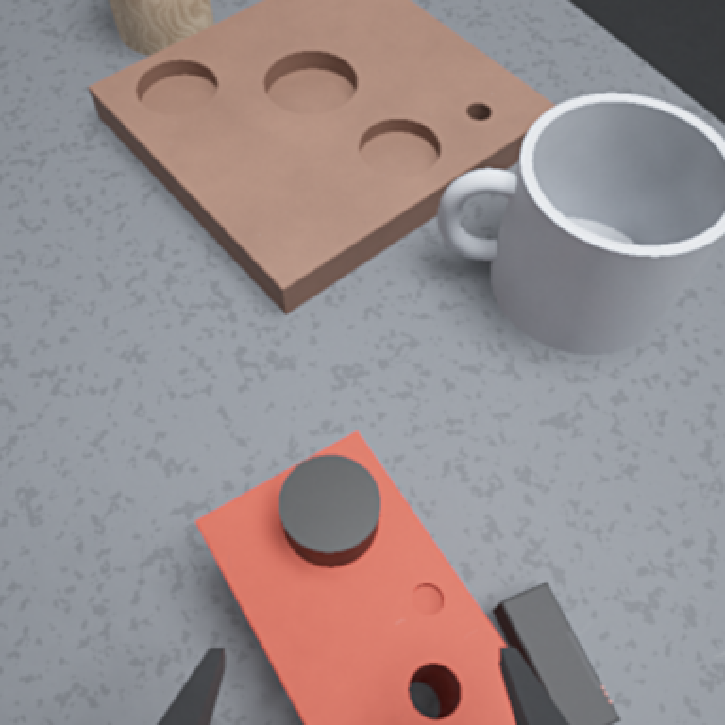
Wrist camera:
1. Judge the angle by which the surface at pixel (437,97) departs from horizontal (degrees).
0 deg
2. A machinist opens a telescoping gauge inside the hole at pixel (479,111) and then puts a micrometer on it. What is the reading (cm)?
1.4 centimeters
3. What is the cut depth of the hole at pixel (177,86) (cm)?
1.0 centimeters
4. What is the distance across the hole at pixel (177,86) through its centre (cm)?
4.4 centimeters
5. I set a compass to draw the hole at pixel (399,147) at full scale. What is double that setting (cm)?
4.2 centimeters
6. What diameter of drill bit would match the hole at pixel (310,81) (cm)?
5.2 centimeters
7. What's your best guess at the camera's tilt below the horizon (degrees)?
59 deg
